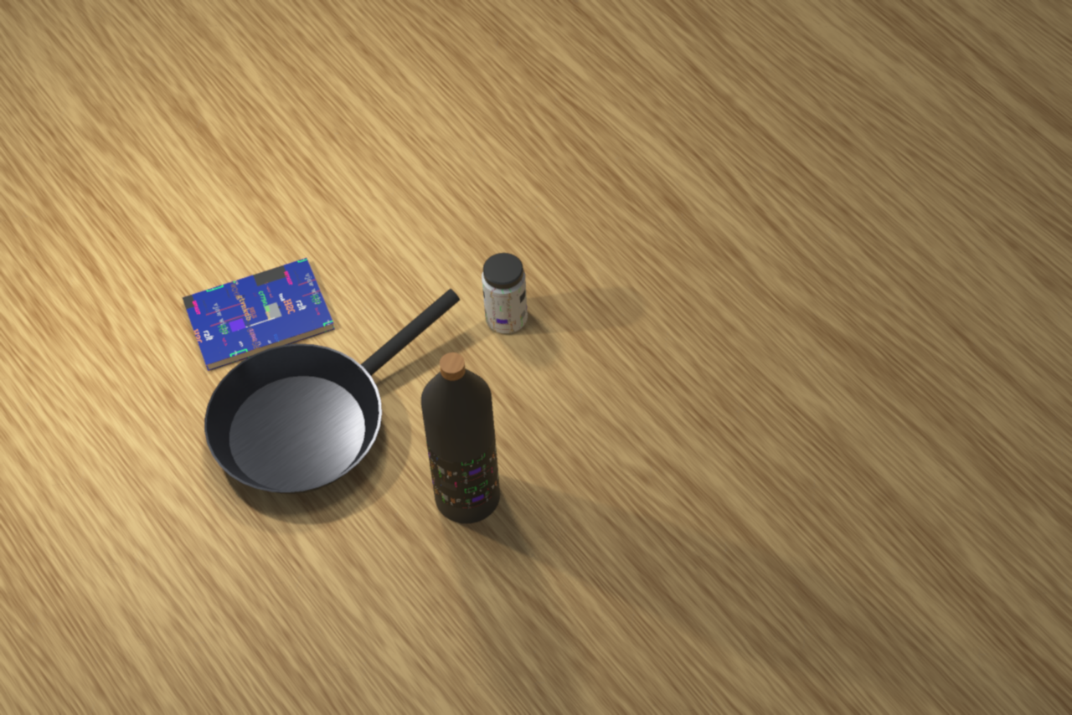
How far is the book @ (258, 313) from the pan @ (302, 411) (metres)? Roughly is fine. Answer in JSON.
=> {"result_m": 0.2}
I'm trying to figure out how much farther back point (886, 127) is than the bottle @ (461, 442). Any idea (metres)? Roughly is fine. Answer in JSON.
=> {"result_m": 0.5}
Find the distance between the jar @ (504, 293) and point (886, 127). Measure in metres. Roughly is fine. Answer in JSON.
=> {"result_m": 0.7}
What distance is the pan @ (302, 411) from the camera at (metres)? Roughly is fine. Answer in JSON.
=> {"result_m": 2.5}
Range to point (68, 157) (metres)? Roughly is fine. Answer in JSON.
=> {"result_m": 2.8}
Estimate the camera's range to the book @ (258, 313). Measure in metres. Roughly is fine. Answer in JSON.
=> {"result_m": 2.6}
Quick check: how far is point (237, 431) from the bottle @ (461, 442) (metres)? Roughly is fine. Answer in JSON.
=> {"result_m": 0.4}
The jar @ (504, 293) is how far from the camera (metres)? Roughly is fine. Answer in JSON.
=> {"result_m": 2.5}
